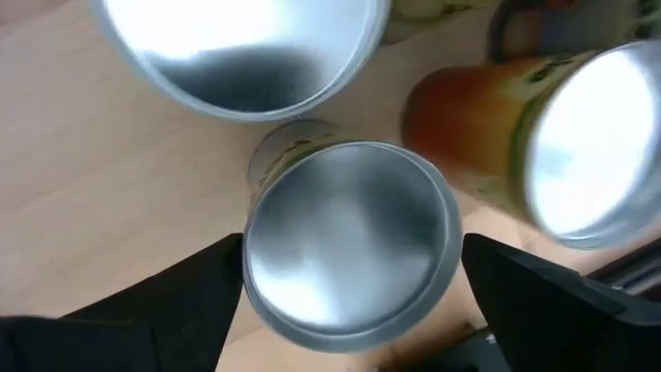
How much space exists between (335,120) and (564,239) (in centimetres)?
11.9

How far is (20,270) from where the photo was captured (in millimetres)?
170

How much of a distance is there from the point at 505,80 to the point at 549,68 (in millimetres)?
15

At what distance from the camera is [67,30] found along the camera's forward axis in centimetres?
15.3

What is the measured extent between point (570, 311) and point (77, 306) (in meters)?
0.22

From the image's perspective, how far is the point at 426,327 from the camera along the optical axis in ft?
0.95

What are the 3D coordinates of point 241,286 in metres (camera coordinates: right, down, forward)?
(-0.026, 0.030, 0.099)

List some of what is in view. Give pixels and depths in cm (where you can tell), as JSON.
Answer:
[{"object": "silver-topped round tin", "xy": [351, 243]}, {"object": "orange-sided tin", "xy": [578, 146], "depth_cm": 10.6}]

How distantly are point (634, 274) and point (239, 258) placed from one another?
38.2 centimetres

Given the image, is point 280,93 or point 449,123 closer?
point 280,93

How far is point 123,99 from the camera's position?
16.3 cm

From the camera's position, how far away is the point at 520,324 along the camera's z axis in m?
0.08

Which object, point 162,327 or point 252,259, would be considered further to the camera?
point 252,259

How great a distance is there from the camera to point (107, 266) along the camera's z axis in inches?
7.04

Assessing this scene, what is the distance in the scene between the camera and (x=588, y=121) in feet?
0.34

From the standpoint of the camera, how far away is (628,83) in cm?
10.5

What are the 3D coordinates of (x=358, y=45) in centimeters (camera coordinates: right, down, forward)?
(0.8, -3.7, 8.6)
